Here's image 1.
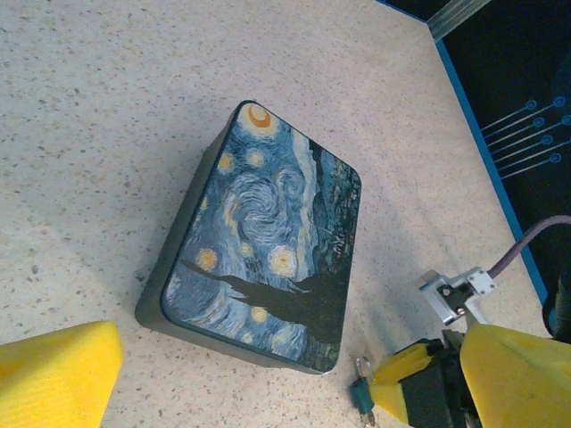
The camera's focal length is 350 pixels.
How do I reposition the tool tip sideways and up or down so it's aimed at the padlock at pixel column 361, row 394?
right: 6.6cm, down: 21.9cm

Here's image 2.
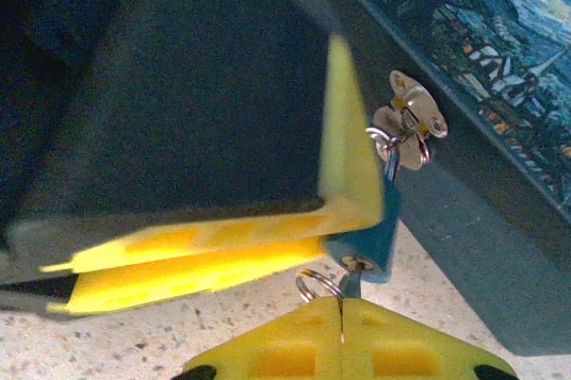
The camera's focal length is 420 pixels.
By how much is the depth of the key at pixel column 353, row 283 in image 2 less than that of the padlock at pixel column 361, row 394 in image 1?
20.8cm

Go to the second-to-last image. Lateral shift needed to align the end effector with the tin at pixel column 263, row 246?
left: 1.8cm

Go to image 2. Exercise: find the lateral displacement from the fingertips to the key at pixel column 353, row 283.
right: 0.3cm

